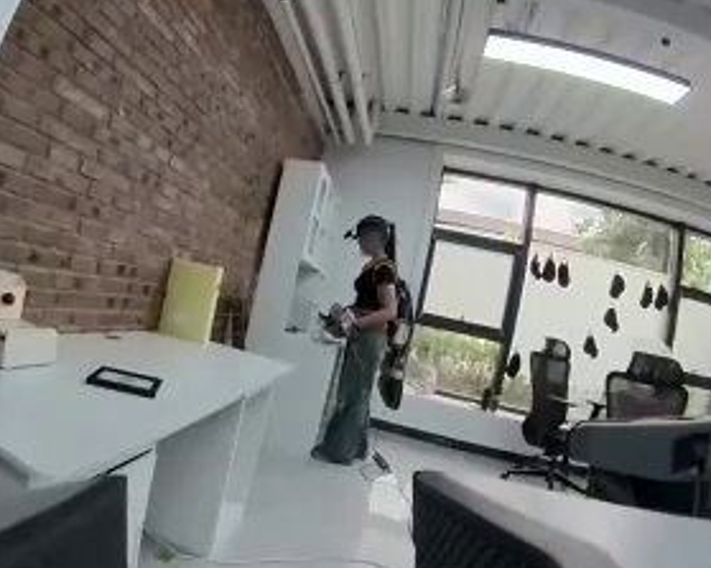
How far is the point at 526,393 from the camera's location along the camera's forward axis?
3571mm

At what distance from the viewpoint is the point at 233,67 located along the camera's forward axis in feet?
5.419

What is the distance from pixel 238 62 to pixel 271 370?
58.73 inches

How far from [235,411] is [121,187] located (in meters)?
0.847

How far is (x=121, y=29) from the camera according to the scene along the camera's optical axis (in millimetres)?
922

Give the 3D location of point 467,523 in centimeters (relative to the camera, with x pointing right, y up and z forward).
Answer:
(3.1, -6.1, 9.0)

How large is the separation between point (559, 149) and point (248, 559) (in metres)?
3.919

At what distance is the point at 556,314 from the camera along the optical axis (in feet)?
11.992

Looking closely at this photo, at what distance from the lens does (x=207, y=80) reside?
4.821ft

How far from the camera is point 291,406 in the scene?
7.693 ft

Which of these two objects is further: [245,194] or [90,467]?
[245,194]

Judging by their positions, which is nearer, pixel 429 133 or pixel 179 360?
pixel 179 360

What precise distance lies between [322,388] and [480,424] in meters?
1.803

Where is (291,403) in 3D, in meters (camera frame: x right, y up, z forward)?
(-0.390, -0.765, 2.346)

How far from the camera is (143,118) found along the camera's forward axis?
1.141m

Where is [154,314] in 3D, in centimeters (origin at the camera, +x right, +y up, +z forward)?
(-83.1, -12.6, 144.7)

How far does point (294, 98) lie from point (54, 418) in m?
2.605

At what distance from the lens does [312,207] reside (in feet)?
8.014

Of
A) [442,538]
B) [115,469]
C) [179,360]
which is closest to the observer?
[442,538]

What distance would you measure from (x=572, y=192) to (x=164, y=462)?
4.162 m

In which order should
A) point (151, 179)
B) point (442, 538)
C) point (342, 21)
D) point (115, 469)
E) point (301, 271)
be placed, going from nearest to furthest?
point (442, 538)
point (115, 469)
point (151, 179)
point (342, 21)
point (301, 271)

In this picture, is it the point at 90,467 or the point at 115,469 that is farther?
the point at 115,469

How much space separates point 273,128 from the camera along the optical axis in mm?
2323
